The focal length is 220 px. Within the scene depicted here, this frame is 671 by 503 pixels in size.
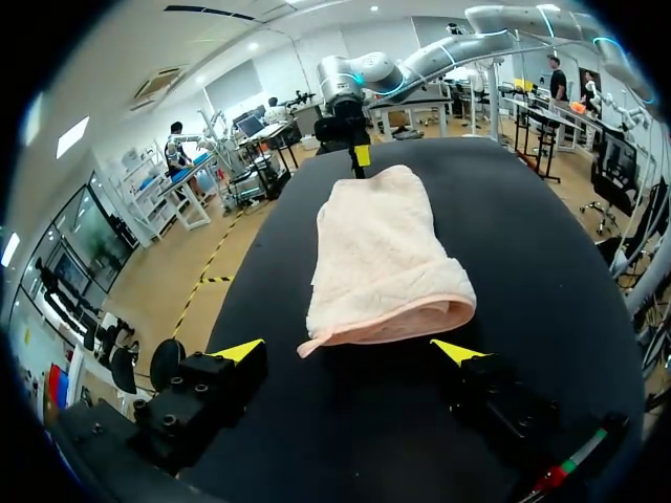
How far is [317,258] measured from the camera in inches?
13.91

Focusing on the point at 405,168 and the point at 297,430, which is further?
the point at 405,168

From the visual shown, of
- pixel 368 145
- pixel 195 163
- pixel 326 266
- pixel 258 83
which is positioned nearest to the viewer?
pixel 326 266

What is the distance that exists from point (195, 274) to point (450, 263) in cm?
221.5

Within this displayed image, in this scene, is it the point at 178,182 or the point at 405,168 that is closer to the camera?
the point at 405,168

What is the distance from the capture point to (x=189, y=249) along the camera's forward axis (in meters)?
2.166

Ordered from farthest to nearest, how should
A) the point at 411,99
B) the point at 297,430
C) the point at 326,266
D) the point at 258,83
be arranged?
1. the point at 258,83
2. the point at 411,99
3. the point at 326,266
4. the point at 297,430

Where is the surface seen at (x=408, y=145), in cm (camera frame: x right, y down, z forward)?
(19.8, -35.8, 60.7)

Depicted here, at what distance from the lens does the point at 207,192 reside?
318.4cm

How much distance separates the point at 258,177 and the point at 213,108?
3353 millimetres

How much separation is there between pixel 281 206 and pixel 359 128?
25.7 centimetres

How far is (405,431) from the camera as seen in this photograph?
159 mm

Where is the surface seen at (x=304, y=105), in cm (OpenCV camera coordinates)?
(-76.0, -293.6, 342.7)

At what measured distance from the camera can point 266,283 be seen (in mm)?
344

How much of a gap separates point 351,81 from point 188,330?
1.800 metres

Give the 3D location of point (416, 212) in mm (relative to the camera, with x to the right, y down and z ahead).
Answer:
(104, -69, 304)

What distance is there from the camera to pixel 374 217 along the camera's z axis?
0.316 m

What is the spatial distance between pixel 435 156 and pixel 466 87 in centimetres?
357.5

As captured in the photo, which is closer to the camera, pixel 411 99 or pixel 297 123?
pixel 411 99

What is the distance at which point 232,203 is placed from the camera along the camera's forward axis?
250.0 cm

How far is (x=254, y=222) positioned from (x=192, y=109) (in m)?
3.709

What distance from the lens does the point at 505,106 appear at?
2.584m

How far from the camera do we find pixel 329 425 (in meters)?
0.179
